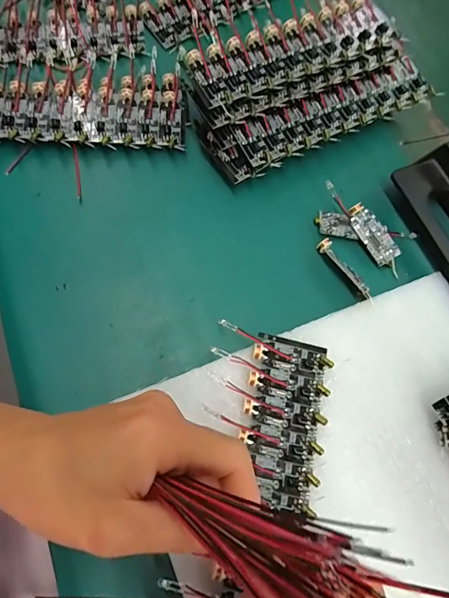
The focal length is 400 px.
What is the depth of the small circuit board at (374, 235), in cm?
26.9
